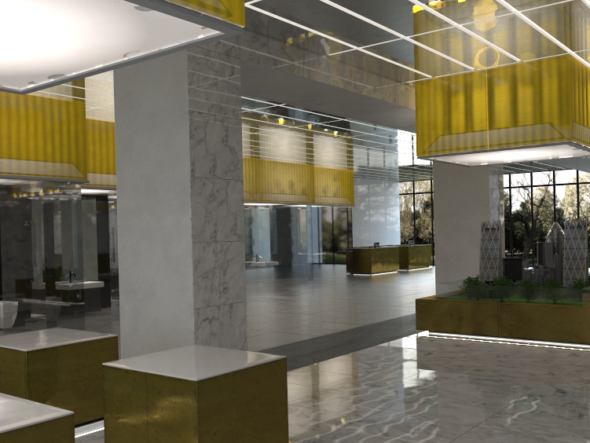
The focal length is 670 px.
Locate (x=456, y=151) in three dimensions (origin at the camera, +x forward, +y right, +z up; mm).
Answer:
(16256, 3443, 1545)

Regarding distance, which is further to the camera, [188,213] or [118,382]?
[188,213]

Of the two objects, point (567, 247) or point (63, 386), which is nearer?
point (63, 386)

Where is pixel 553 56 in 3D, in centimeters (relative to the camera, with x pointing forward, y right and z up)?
(1528, 503, 329)

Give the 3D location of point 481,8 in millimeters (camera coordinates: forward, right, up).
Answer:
(11530, 2786, 3298)

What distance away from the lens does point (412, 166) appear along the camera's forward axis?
3908cm

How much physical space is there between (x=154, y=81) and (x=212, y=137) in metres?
1.28

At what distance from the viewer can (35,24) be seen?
4950 mm

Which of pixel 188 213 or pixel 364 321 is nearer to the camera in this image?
pixel 188 213

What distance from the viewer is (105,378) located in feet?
22.0

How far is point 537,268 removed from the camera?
17814mm

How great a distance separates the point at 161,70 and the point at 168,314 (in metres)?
3.82

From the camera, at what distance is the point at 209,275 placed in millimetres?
10384

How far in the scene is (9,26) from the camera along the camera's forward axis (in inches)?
194

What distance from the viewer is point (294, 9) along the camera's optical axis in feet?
35.1

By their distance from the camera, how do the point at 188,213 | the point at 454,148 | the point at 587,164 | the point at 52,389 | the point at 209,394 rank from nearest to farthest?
the point at 209,394
the point at 52,389
the point at 188,213
the point at 454,148
the point at 587,164

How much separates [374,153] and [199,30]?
26.4 m

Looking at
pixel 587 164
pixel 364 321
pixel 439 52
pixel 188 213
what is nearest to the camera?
pixel 188 213

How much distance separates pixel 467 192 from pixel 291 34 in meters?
11.7

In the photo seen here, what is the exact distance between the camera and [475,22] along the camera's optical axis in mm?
12291

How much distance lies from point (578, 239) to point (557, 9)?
7412 mm

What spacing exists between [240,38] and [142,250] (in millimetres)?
3875

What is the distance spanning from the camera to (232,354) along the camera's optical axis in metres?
7.39
